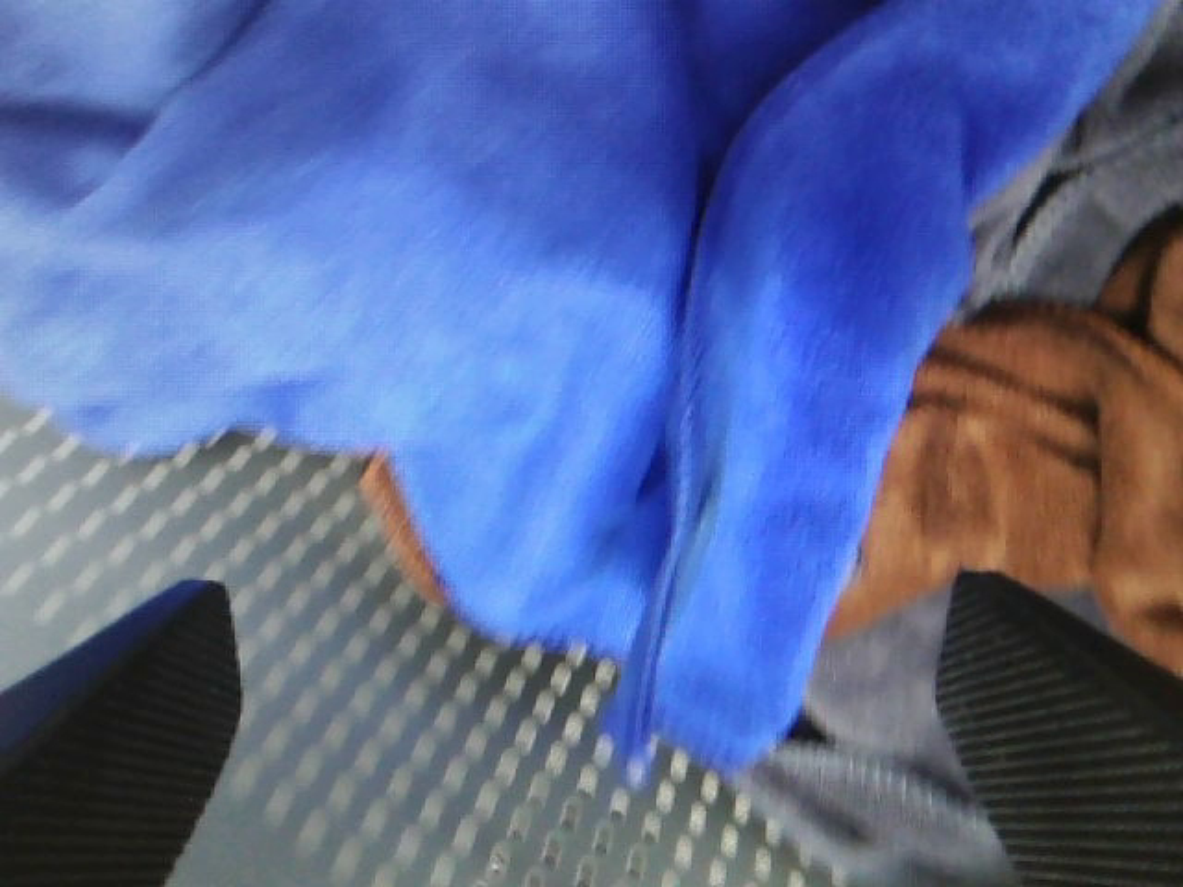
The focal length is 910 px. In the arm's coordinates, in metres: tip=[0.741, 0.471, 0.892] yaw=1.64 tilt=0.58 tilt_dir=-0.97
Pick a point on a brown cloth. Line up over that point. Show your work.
Brown cloth: pixel (1036, 444)
Spot straight below the gripper: (799, 336)
Error right in the image ≈ 0.049 m
Error up in the image ≈ -0.022 m
Image right, in the arm's axes = (cos(yaw), sin(yaw)) = (cos(1.64), sin(1.64)) = (-0.069, 0.998)
Image up, in the arm's axes = (-sin(yaw), cos(yaw)) = (-0.998, -0.069)
Move = error right * image right + error up * image up = 0.049 * (-0.069, 0.998) + (-0.022) * (-0.998, -0.069) = (0.019, 0.050) m
Target = tip + move = (0.741, 0.471) + (0.019, 0.050) = (0.760, 0.521) m
Distance to move = sqrt(0.019^2 + 0.050^2) = 0.053 m
Lined up already (within 0.02 m)? 0.053 >= 0.02, so no
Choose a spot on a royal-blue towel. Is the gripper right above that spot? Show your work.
Royal-blue towel: pixel (555, 316)
Spot straight below the gripper: (799, 336)
Error right in the image ≈ -0.043 m
Error up in the image ≈ 0.004 m
Image right, in the arm's axes = (cos(yaw), sin(yaw)) = (cos(1.64), sin(1.64)) = (-0.069, 0.998)
Image up, in the arm's axes = (-sin(yaw), cos(yaw)) = (-0.998, -0.069)
Move = error right * image right + error up * image up = -0.043 * (-0.069, 0.998) + 0.004 * (-0.998, -0.069) = (-0.001, -0.043) m
Target = tip + move = (0.741, 0.471) + (-0.001, -0.043) = (0.740, 0.428) m
Distance to move = sqrt((-0.001)^2 + (-0.043)^2) = 0.043 m
Lined up (within 0.02 m)? 0.043 >= 0.02, so no
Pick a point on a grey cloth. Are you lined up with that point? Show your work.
Grey cloth: pixel (869, 795)
Spot straight below the gripper: (799, 336)
Error right in the image ≈ 0.041 m
Error up in the image ≈ -0.114 m
Image right, in the arm's axes = (cos(yaw), sin(yaw)) = (cos(1.64), sin(1.64)) = (-0.069, 0.998)
Image up, in the arm's axes = (-sin(yaw), cos(yaw)) = (-0.998, -0.069)
Move = error right * image right + error up * image up = 0.041 * (-0.069, 0.998) + (-0.114) * (-0.998, -0.069) = (0.111, 0.049) m
Target = tip + move = (0.741, 0.471) + (0.111, 0.049) = (0.852, 0.520) m
Distance to move = sqrt(0.111^2 + 0.049^2) = 0.121 m
Lined up (within 0.02 m)? 0.121 >= 0.02, so no
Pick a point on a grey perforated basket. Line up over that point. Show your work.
Grey perforated basket: pixel (335, 631)
Spot straight below the gripper: (799, 336)
Error right in the image ≈ -0.098 m
Error up in the image ≈ -0.102 m
Image right, in the arm's axes = (cos(yaw), sin(yaw)) = (cos(1.64), sin(1.64)) = (-0.069, 0.998)
Image up, in the arm's axes = (-sin(yaw), cos(yaw)) = (-0.998, -0.069)
Move = error right * image right + error up * image up = -0.098 * (-0.069, 0.998) + (-0.102) * (-0.998, -0.069) = (0.109, -0.091) m
Target = tip + move = (0.741, 0.471) + (0.109, -0.091) = (0.850, 0.380) m
Distance to move = sqrt(0.109^2 + (-0.091)^2) = 0.142 m
Lined up already (within 0.02 m)? 0.142 >= 0.02, so no
